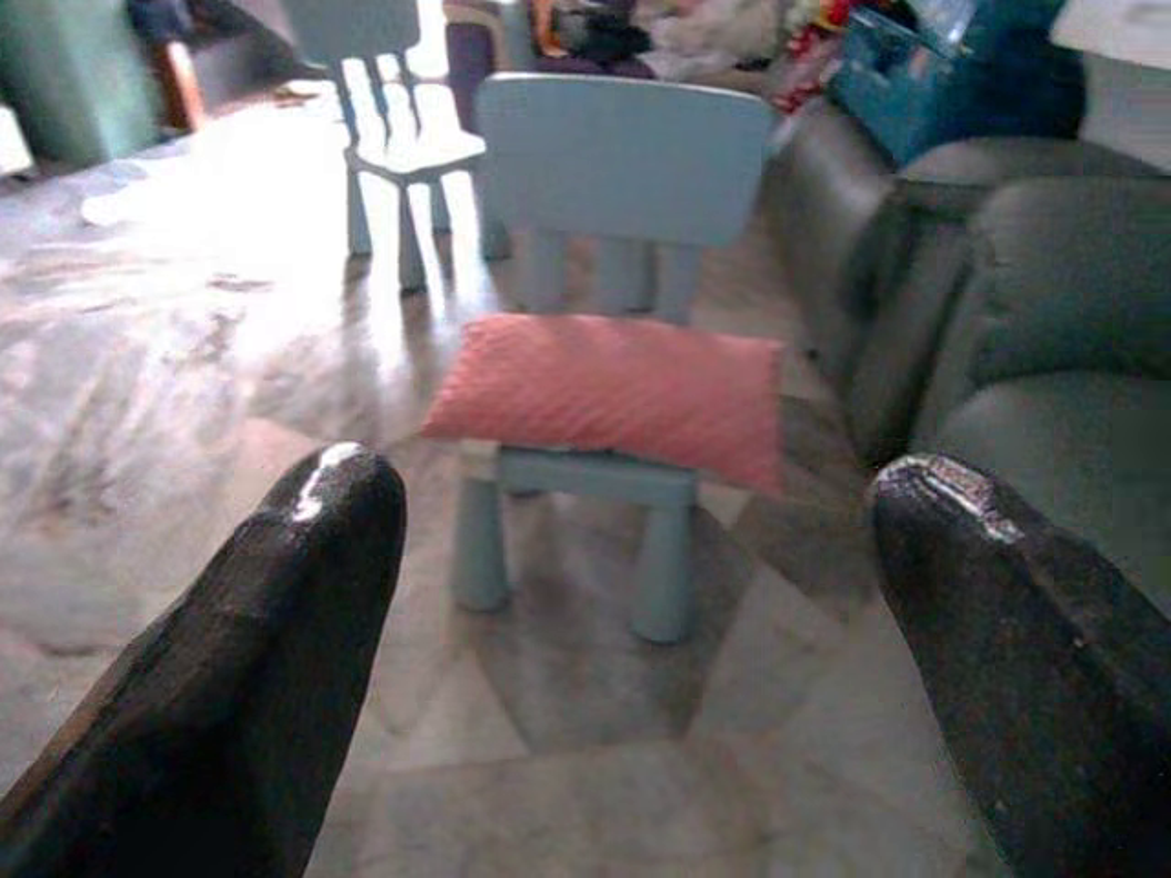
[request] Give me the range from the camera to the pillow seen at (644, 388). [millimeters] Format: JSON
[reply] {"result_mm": 854}
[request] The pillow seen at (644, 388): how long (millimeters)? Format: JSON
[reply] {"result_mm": 383}
